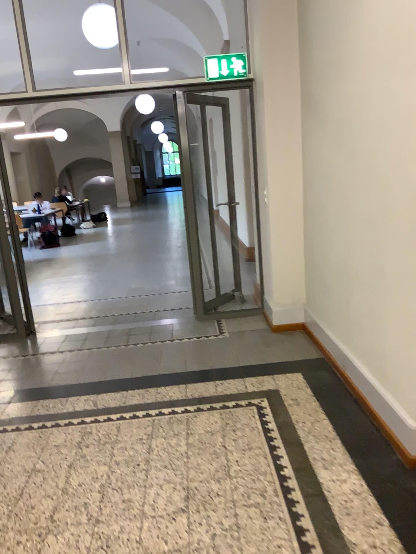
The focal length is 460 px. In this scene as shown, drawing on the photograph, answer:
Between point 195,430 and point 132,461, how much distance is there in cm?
40

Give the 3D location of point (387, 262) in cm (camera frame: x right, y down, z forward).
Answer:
(90, -5, 229)

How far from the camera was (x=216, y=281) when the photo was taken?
4836 millimetres

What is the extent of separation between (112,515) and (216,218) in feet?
9.39

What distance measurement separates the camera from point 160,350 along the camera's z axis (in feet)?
12.5

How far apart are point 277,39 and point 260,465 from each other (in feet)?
10.1

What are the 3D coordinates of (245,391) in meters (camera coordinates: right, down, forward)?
(0.25, 0.79, 3.01)

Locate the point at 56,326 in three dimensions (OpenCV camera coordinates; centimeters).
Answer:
(-148, 55, 452)

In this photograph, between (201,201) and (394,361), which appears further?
(201,201)

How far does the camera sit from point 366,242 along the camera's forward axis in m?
2.53

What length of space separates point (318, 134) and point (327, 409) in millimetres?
1838

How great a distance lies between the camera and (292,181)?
12.4 ft

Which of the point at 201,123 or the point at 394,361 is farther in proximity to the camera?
the point at 201,123

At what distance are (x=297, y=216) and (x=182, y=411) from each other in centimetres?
190

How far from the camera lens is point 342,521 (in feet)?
6.13

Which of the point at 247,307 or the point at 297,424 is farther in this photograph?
the point at 247,307

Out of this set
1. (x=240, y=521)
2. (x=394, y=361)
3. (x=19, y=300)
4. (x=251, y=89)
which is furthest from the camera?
(x=19, y=300)

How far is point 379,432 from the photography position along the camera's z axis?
242 cm

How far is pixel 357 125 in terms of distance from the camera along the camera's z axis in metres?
2.48

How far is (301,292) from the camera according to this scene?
3.99 metres

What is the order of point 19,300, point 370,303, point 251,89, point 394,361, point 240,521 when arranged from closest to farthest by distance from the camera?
point 240,521, point 394,361, point 370,303, point 251,89, point 19,300

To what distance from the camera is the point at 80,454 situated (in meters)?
2.47

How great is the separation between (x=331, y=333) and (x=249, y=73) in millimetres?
2352
